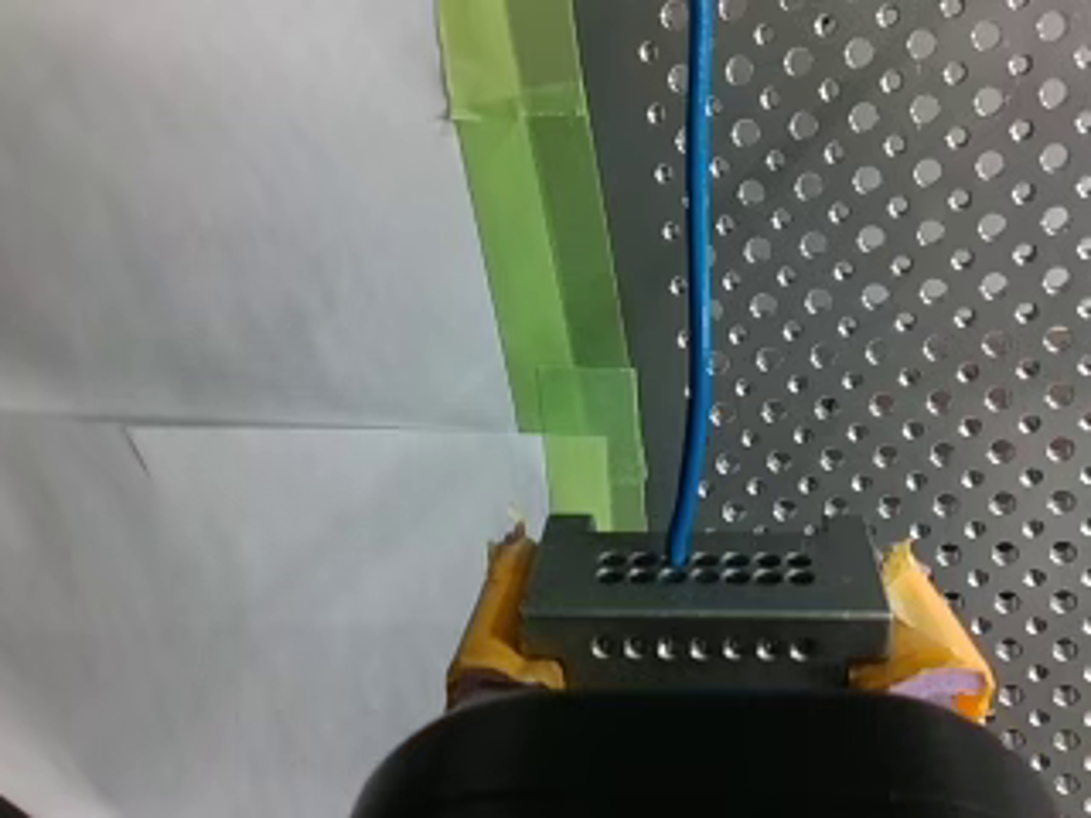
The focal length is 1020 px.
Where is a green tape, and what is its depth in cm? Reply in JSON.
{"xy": [506, 39], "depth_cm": 36.0}
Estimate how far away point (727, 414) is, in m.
0.39
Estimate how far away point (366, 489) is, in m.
0.44
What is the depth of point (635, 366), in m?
0.39
